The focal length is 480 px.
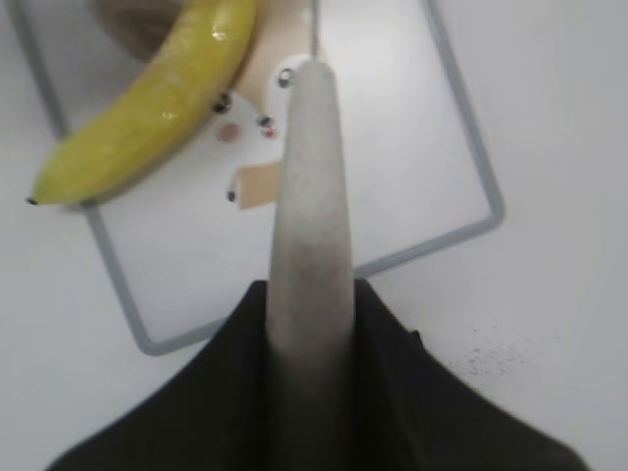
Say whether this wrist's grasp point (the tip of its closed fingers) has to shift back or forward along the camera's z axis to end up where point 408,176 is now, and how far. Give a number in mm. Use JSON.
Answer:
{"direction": "forward", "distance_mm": 144}

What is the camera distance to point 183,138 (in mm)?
267

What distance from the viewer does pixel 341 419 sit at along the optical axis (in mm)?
90

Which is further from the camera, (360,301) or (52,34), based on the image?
(52,34)

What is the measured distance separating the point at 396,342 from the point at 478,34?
0.223 m

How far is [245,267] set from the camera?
10.78 inches

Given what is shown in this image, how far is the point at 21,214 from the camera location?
11.17 inches

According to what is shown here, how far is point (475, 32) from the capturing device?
0.260 metres

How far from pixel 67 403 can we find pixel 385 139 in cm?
24.4

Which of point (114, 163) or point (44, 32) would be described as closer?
point (114, 163)

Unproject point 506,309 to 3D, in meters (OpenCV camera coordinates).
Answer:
(0.108, 0.052, 0.273)

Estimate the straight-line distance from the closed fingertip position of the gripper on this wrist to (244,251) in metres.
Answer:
0.157

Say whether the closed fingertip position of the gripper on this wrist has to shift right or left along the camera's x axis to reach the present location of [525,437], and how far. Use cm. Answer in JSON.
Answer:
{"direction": "right", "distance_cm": 2.7}

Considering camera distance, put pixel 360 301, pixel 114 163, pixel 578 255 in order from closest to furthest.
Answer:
pixel 360 301 → pixel 114 163 → pixel 578 255

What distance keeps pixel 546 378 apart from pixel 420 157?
14.5 cm

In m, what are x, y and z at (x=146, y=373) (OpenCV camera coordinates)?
(-0.100, 0.092, 0.287)

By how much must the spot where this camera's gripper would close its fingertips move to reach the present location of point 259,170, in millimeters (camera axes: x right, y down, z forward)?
(-30, -52, 148)

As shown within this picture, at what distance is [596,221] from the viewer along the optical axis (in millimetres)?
266

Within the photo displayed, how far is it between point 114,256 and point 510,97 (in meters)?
0.238

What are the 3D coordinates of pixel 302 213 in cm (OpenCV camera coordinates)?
(-0.3, -0.1, 10.1)

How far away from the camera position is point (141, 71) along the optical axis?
268 millimetres

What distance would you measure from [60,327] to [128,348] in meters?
0.042

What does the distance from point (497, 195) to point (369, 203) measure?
0.069 meters

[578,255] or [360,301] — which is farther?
[578,255]

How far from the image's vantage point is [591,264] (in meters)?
0.268

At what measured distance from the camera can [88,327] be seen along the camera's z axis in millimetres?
287

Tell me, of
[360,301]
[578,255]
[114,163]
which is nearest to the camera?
[360,301]
